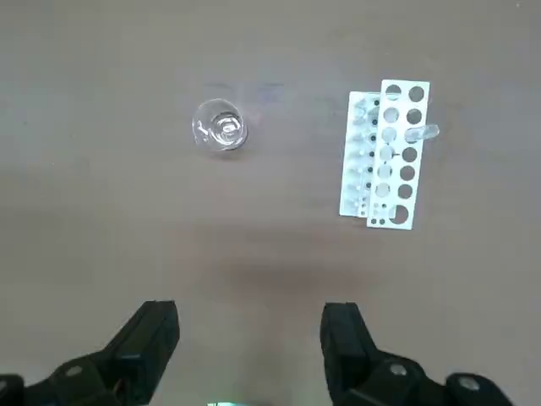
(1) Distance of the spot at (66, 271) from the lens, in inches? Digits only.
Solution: 24.8
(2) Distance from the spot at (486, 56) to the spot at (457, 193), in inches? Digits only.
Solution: 9.4
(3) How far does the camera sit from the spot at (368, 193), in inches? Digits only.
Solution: 22.9
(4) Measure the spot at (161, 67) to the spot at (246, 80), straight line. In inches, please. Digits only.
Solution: 6.0
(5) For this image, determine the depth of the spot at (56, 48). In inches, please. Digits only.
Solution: 22.5
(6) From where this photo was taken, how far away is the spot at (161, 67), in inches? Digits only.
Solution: 22.5
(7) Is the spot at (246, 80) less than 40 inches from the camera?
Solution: yes
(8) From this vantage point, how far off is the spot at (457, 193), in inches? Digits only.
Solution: 23.2
